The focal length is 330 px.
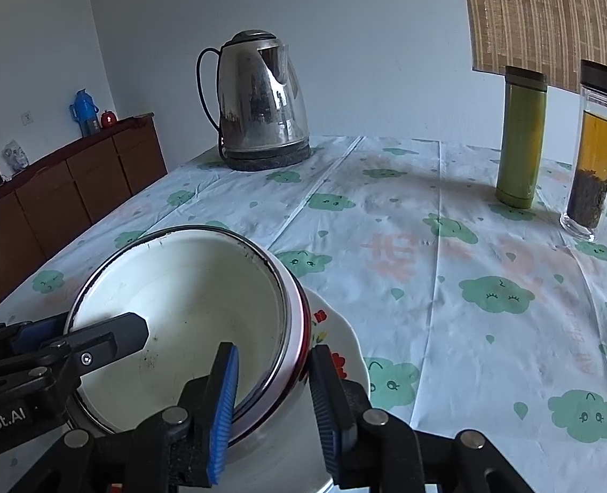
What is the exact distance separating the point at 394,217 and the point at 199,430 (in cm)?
33.7

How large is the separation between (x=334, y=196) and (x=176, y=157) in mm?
2244

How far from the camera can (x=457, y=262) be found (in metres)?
0.29

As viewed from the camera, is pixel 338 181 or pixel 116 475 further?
pixel 338 181

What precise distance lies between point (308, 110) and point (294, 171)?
142.0cm

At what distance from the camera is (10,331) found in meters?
0.12

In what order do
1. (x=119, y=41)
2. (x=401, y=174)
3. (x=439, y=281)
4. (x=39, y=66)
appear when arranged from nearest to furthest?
1. (x=439, y=281)
2. (x=401, y=174)
3. (x=39, y=66)
4. (x=119, y=41)

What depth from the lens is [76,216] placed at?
5.554 ft

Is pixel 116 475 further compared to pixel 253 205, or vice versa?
pixel 253 205

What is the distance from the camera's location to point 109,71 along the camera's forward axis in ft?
6.75

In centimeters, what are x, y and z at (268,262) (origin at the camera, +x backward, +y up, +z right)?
(-14.3, -0.7, -1.5)

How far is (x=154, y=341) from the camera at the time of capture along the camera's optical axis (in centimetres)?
16.3

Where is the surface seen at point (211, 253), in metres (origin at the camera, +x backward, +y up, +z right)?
(-0.161, -0.003, -0.046)

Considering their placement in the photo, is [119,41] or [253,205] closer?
[253,205]

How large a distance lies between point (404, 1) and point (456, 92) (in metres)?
0.54

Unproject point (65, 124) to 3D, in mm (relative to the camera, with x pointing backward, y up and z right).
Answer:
(-1852, 961, -1738)

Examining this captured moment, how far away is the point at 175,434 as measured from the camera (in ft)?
0.22

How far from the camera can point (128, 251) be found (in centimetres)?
15.4

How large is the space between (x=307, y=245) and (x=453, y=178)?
0.28 meters

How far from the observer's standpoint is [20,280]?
1340mm

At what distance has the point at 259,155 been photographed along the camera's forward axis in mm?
546

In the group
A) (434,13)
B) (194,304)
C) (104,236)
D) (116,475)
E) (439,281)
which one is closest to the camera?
(116,475)

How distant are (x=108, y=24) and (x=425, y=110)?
2.38 meters
